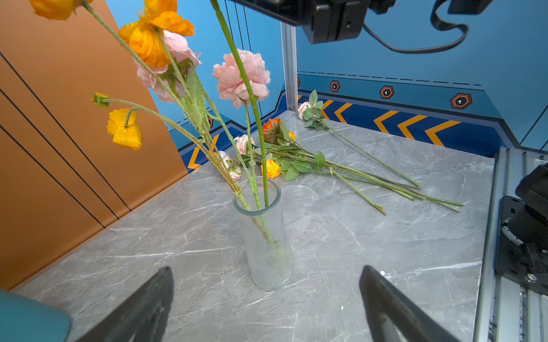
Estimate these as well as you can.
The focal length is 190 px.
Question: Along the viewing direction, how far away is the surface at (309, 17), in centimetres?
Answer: 11.4 centimetres.

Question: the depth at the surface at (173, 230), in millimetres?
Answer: 492 millimetres.

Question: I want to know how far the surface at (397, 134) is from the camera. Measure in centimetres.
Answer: 72.0 centimetres.

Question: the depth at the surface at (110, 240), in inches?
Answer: 19.5 inches.

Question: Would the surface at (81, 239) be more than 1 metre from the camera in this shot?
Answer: No.

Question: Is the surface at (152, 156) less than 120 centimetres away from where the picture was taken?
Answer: Yes.

